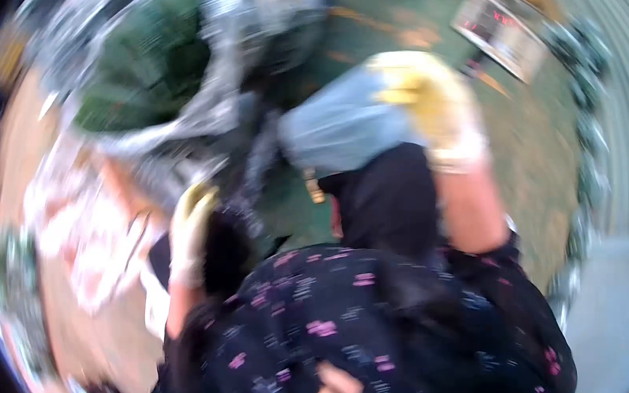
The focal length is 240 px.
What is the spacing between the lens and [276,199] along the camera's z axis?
854 mm

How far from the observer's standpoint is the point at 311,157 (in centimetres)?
49.6

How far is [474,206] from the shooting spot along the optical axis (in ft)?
0.80

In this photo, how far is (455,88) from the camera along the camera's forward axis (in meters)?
0.20

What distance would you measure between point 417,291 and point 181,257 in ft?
1.08

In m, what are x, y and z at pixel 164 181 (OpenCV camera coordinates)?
(-0.416, -0.037, 0.581)

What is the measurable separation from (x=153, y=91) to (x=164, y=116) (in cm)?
5.6

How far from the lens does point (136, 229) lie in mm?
569

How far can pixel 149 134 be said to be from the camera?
14.59 inches

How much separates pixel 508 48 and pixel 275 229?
936mm

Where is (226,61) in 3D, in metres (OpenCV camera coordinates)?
(-0.168, -0.246, 0.380)

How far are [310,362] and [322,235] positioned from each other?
67.4 centimetres

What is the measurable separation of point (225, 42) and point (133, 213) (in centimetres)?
52.2

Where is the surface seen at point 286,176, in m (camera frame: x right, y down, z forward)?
(-0.097, -0.069, 0.850)

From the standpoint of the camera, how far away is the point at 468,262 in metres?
0.26

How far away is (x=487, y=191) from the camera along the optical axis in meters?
0.23

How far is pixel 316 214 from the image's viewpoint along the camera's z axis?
2.759 feet
